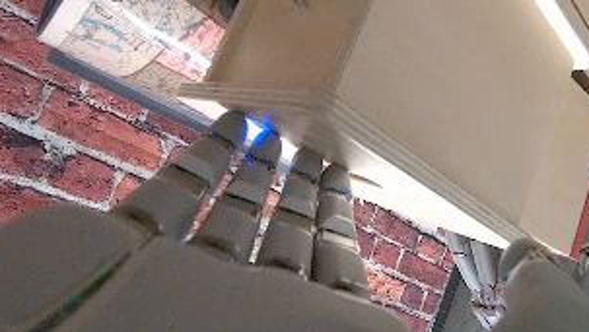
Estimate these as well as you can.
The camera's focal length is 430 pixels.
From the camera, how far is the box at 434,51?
About 13.7 centimetres.
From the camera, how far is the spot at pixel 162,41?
About 31.6 centimetres.
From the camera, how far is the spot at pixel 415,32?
About 13.2 centimetres.
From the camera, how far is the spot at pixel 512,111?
About 16.0 centimetres.
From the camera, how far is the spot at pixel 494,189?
About 15.6 centimetres.
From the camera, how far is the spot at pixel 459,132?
About 14.5 centimetres.
